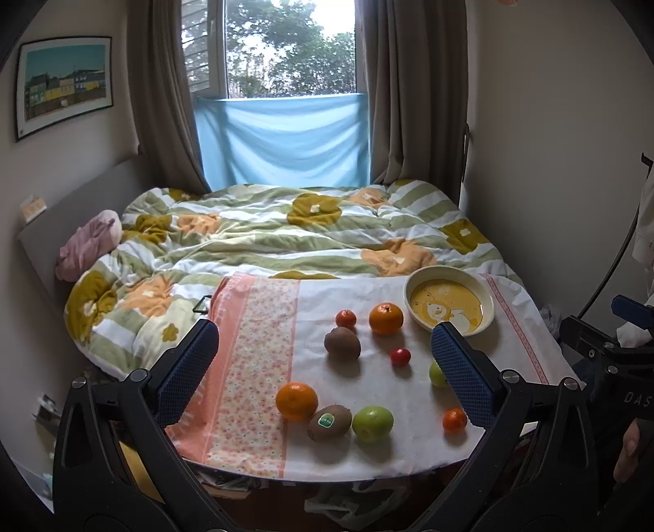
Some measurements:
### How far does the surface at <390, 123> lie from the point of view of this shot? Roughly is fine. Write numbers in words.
one hundred twenty centimetres

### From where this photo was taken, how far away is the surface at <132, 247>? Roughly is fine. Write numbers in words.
eighty-five centimetres

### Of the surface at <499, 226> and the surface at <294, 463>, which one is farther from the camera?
the surface at <499, 226>

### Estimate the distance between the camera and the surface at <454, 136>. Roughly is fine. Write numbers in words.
one hundred twenty-eight centimetres

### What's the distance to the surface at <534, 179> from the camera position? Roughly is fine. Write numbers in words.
seventy-eight centimetres

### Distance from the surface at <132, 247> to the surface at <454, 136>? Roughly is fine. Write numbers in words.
one hundred eighty-two centimetres

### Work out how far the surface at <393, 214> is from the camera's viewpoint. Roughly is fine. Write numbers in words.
one hundred ten centimetres

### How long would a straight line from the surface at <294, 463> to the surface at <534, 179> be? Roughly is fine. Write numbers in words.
one hundred twenty-four centimetres

